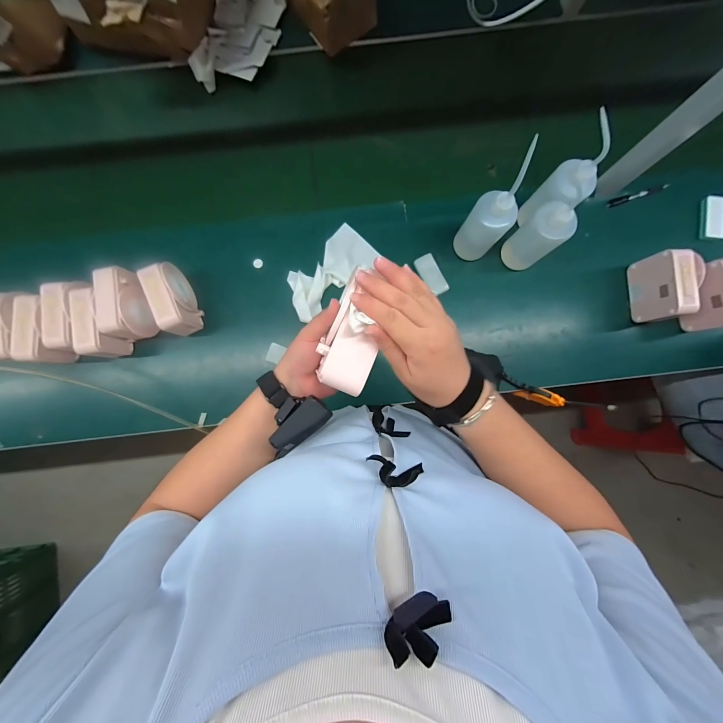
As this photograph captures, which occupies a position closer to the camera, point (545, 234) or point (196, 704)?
point (196, 704)

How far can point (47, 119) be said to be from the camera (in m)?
0.84

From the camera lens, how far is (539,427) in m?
1.39

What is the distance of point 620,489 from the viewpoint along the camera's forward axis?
1223mm

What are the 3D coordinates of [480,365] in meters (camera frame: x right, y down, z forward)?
(0.253, 0.009, 0.646)

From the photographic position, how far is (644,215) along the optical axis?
0.67 m

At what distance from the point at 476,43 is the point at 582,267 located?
60.6 centimetres

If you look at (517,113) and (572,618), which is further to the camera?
(517,113)

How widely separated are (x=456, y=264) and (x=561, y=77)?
55.4 centimetres

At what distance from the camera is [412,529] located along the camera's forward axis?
220 mm

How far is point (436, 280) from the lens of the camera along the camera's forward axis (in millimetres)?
647

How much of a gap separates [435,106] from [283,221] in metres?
0.54

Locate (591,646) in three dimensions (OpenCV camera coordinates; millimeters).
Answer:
(142, 176, 187)

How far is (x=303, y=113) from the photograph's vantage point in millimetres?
788

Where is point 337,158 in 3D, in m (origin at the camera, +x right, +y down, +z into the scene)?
(-0.054, -0.464, 0.693)

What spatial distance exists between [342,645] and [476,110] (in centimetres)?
111.2

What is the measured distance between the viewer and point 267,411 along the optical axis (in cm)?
35.4

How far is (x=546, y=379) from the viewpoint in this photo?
2.087ft

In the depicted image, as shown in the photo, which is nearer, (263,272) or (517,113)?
(263,272)

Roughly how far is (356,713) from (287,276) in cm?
64.2

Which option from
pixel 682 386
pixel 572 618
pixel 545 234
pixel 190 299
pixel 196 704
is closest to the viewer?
pixel 196 704

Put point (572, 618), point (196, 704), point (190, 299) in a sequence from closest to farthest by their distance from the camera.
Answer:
point (196, 704) → point (572, 618) → point (190, 299)

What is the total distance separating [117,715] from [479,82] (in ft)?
3.86
